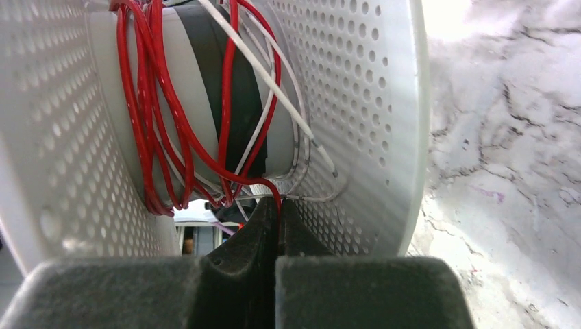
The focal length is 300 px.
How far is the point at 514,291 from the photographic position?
0.149 m

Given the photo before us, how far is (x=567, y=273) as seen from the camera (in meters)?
0.127

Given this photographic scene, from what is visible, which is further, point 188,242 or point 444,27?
point 188,242

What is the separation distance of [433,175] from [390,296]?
198 mm

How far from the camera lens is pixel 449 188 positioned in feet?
0.632

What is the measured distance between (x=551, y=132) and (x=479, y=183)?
45 mm

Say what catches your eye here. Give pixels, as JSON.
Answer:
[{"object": "cables", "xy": [164, 131]}]

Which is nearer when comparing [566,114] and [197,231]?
[566,114]

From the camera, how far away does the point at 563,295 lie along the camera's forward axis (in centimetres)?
12.8

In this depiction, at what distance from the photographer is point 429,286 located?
1.25 inches

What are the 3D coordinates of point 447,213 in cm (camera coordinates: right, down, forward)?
(10.2, 3.1, 19.5)

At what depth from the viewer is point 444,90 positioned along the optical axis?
19.9cm

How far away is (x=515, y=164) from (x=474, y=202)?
33 millimetres

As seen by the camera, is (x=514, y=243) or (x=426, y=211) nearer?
(x=514, y=243)

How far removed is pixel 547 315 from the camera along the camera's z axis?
13.5 centimetres

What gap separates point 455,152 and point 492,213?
0.044 m

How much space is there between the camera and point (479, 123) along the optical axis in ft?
0.565

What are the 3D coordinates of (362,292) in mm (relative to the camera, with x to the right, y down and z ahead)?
(7, 13, 32)
